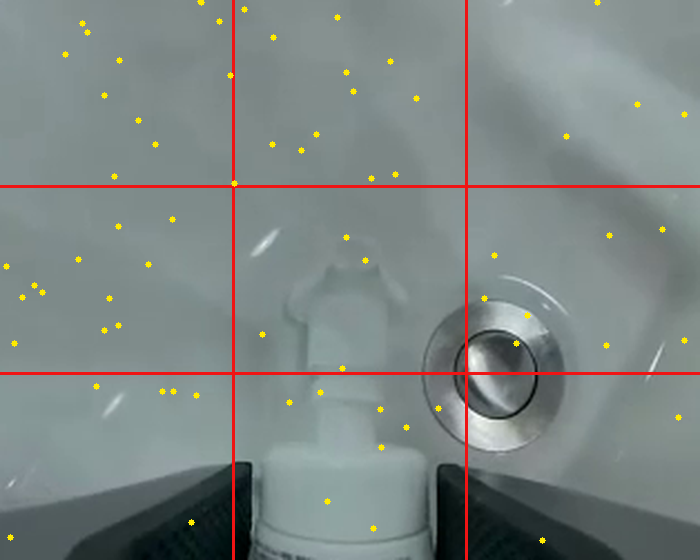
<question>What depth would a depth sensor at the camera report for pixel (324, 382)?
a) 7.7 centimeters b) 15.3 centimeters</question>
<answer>a</answer>
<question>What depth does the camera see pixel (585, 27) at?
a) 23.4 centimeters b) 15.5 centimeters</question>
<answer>b</answer>
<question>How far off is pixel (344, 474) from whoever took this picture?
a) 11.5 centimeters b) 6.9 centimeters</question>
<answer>b</answer>
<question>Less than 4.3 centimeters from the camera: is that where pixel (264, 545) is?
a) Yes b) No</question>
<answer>b</answer>
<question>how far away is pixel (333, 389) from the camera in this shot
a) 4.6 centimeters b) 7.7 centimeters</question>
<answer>b</answer>
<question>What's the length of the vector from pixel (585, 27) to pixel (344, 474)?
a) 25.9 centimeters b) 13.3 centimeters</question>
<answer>a</answer>
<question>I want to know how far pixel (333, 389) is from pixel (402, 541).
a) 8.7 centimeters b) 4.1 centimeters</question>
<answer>b</answer>
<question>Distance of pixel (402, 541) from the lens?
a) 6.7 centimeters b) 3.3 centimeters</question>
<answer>a</answer>
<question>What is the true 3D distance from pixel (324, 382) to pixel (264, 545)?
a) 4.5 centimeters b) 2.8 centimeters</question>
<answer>a</answer>
